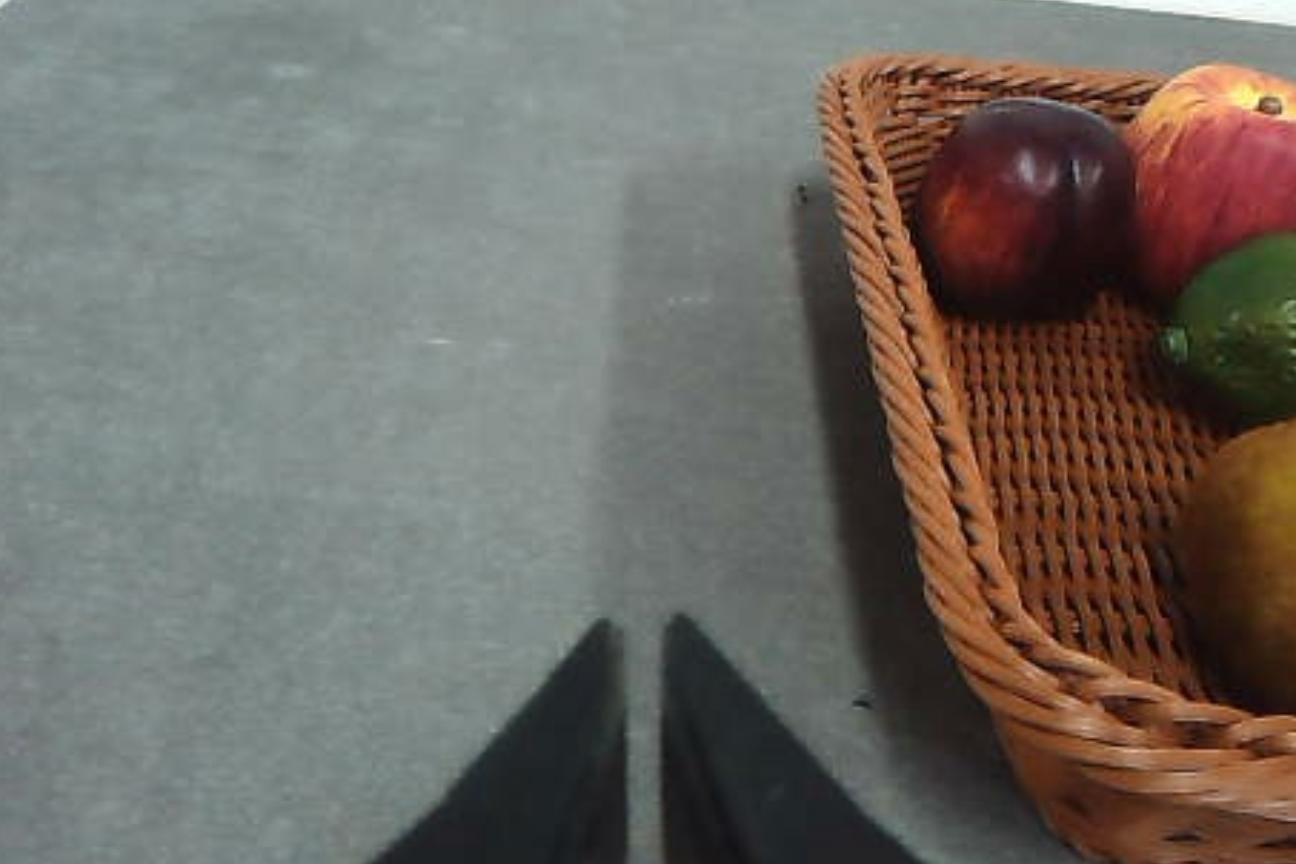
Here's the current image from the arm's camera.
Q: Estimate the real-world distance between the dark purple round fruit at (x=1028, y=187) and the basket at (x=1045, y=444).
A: Straight line: 7.4 cm.
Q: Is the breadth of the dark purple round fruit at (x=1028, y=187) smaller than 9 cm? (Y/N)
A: Y.
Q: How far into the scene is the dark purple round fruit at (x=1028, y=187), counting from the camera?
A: About 36.0 cm.
